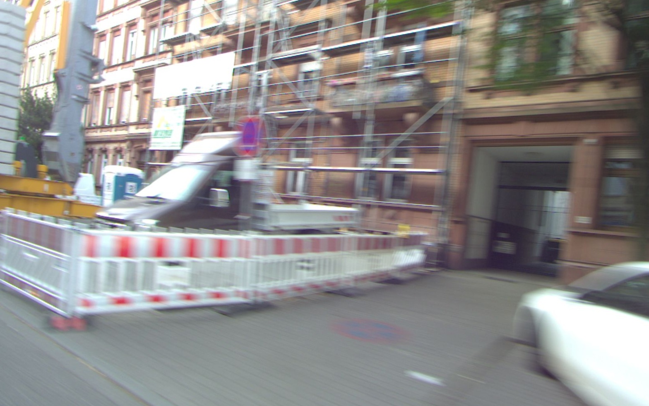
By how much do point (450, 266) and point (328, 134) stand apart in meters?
6.61

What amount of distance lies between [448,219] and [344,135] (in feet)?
14.7

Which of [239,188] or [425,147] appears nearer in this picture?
[239,188]

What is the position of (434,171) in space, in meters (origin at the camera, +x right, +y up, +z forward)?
(3.12, 0.85, 11.52)

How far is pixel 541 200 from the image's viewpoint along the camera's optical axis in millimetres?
20965

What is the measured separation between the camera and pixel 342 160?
1471 centimetres

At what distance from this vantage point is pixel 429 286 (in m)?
9.27

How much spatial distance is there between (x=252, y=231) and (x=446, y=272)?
5.85m

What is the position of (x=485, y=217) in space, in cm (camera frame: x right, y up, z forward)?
(552, -47, 1382)

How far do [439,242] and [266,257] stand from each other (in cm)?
745

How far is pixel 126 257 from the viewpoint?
4.86 meters

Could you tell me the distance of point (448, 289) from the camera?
29.6 ft

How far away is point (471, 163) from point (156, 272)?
29.5 ft

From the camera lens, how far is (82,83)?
13.7m

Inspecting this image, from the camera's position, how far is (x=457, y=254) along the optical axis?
465 inches

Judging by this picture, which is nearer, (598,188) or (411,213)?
(598,188)

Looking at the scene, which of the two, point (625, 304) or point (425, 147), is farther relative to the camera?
point (425, 147)

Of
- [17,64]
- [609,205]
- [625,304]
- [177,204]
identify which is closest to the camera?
[625,304]

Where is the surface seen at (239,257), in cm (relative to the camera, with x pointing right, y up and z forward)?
(-119, -73, 573)

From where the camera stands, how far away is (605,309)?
3439 millimetres

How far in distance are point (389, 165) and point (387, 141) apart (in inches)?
30.5

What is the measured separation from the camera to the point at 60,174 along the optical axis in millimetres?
13330

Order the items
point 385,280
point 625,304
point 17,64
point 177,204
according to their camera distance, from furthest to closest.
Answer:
point 17,64
point 385,280
point 177,204
point 625,304
